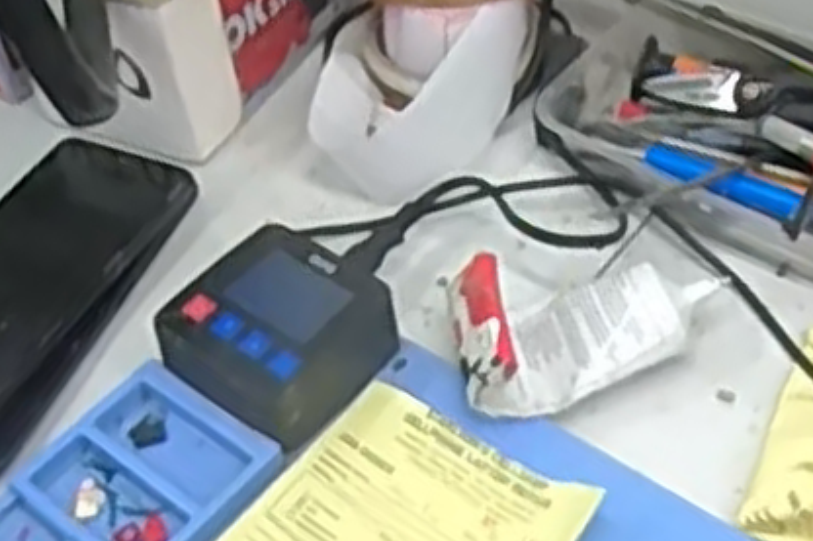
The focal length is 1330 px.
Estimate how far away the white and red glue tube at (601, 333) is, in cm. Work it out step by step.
Endpoints: (456, 273), (716, 292)
Real size ≈ 9.8 cm
Size in the image = √((716 - 456)² + (292 - 273)²) = 261 px
Distance from the camera = focal length · real size / size in the image = 1330 · 9.8 / 261 = 49.9 cm
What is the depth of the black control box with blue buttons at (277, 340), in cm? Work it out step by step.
Endpoints: (349, 263), (213, 403)
Real size ≈ 7.4 cm
Size in the image = √((349 - 213)² + (403 - 263)²) = 195 px
Distance from the camera = focal length · real size / size in the image = 1330 · 7.4 / 195 = 50.5 cm
